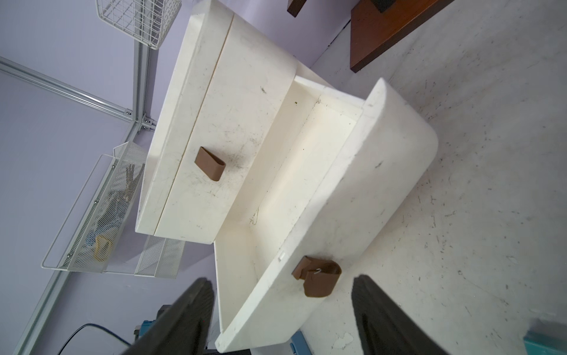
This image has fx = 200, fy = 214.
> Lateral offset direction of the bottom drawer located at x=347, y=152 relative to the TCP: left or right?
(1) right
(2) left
(1)
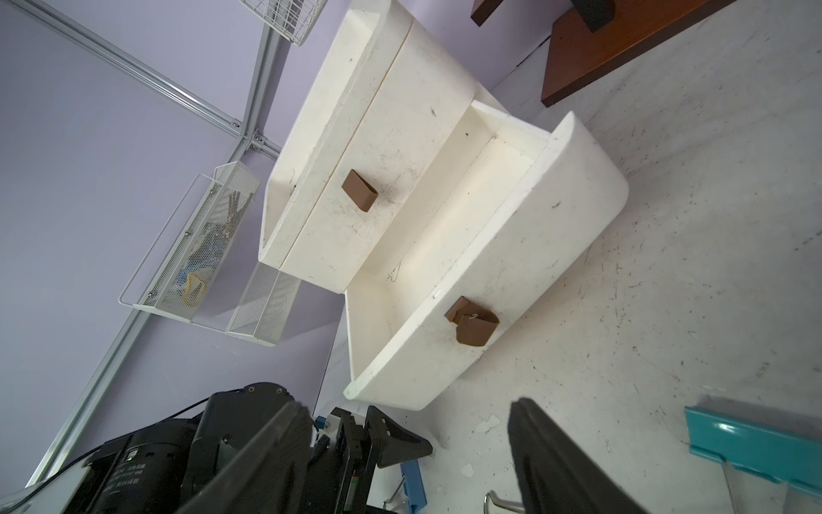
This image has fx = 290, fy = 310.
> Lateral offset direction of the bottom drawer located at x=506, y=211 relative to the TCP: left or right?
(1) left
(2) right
(2)
